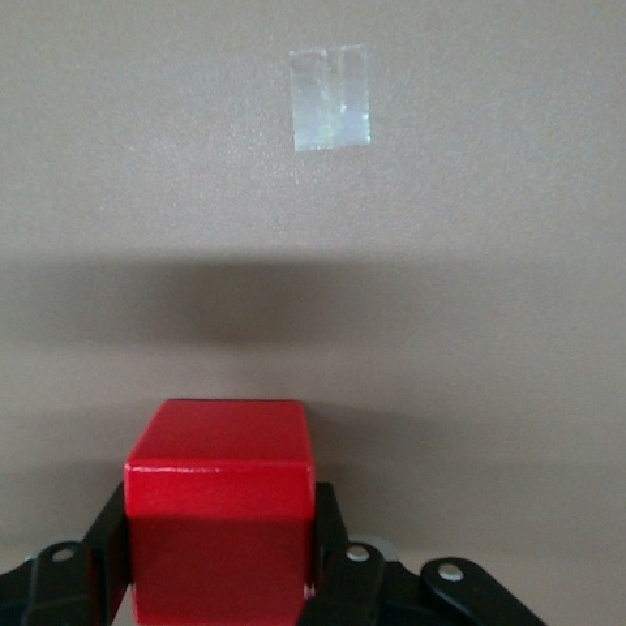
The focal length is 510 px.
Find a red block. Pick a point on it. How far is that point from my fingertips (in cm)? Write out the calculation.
Where the fingertips would meet: pixel (224, 509), depth ~ 16.4 cm
Red block: pixel (218, 470), depth ~ 13.0 cm
Ahead = object depth - fingertip depth = 13.0 - 16.4 = -3.4 cm
Right of the fingertips ~ 0.1 cm
Down from the fingertips ~ -2.3 cm
Total distance = sqrt(ahead**2 + right**2 + down**2) = sqrt((-3.4)**2 + 0.1**2 + (-2.3)**2) = 4.1 cm
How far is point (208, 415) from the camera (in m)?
0.16
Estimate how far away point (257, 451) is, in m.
0.14
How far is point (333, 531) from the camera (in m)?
0.13
